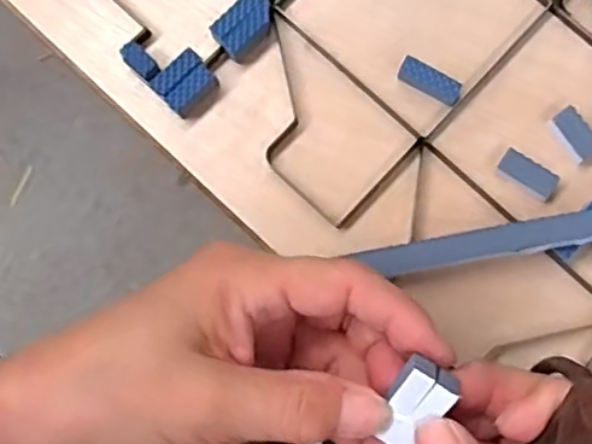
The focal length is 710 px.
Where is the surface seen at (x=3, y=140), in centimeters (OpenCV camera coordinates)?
(-45.6, -12.8, 114.5)

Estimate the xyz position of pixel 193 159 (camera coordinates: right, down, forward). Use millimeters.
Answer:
(-45, -27, 316)

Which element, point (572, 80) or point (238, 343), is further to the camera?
point (572, 80)

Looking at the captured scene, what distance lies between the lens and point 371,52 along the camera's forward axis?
0.323 meters

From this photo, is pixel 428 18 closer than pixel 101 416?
No

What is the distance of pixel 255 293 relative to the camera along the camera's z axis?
22.9 centimetres

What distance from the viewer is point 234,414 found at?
21.8cm

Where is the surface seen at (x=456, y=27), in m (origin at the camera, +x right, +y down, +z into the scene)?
(0.074, -0.090, 0.321)

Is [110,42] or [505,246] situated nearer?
[505,246]

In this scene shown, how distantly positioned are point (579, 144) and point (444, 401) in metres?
0.141

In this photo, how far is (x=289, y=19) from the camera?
0.324m

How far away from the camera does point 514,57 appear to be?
0.315m

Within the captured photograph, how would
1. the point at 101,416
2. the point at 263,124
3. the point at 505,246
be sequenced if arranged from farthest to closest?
1. the point at 263,124
2. the point at 505,246
3. the point at 101,416

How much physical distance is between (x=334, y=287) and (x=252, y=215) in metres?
0.087

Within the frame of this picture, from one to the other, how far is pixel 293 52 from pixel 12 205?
91.6 cm

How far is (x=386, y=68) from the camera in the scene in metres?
0.320

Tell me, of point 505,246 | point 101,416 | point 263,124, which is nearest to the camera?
point 101,416

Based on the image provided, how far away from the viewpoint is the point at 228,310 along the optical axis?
0.227 meters

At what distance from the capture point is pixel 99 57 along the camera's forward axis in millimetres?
328

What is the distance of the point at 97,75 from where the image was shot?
326mm

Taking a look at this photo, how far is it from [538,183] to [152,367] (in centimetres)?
17.9

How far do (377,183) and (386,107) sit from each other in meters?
0.036

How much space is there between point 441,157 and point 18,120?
988 millimetres
